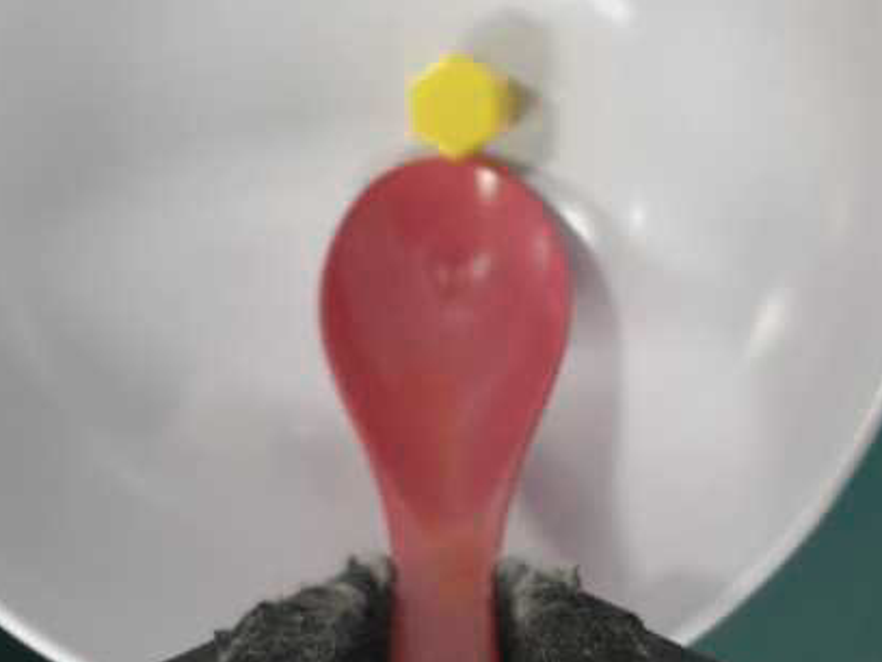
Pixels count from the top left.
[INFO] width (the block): 1.6 cm
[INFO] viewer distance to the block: 21.7 cm
